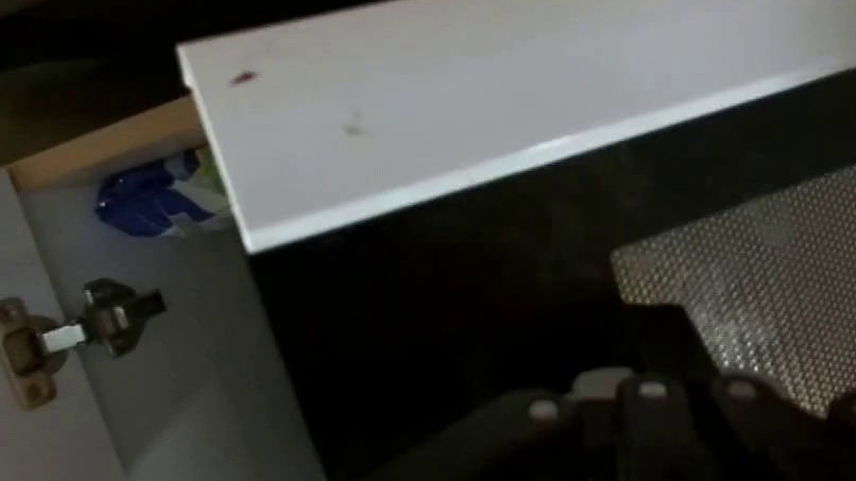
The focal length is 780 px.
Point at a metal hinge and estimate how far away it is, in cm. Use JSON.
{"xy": [36, 341], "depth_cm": 43.5}
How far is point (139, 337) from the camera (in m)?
0.508
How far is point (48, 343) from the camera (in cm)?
44.2
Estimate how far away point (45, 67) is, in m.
0.417
